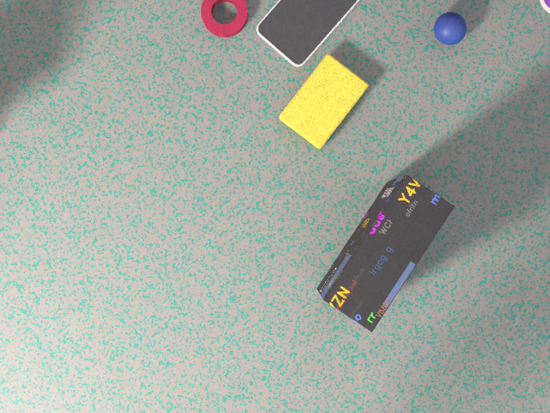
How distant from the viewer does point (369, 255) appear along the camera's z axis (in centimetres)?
104.1

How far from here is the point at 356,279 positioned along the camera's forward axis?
104.1cm

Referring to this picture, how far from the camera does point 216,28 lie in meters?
1.21

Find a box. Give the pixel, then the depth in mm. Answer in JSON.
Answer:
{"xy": [384, 250], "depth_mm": 1041}

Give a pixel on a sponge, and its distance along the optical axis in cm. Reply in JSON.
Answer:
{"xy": [323, 101], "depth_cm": 120.5}

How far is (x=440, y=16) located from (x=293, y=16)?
7.05 inches

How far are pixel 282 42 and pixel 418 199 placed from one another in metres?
0.30

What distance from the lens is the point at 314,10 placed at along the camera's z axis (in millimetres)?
1225

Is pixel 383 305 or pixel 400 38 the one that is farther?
pixel 400 38

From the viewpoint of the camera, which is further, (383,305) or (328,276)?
(328,276)

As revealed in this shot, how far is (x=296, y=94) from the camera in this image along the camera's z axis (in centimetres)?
120.7

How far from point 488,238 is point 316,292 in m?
0.22

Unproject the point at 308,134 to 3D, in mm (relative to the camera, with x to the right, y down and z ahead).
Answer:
(41, -87, 1205)

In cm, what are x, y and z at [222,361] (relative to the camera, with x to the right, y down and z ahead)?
(-6.5, 19.2, 122.7)

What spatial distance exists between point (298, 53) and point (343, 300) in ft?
1.13

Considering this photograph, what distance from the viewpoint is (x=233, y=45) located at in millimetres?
1233

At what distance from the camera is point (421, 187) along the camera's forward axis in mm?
1042

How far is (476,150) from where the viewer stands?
1.23 metres
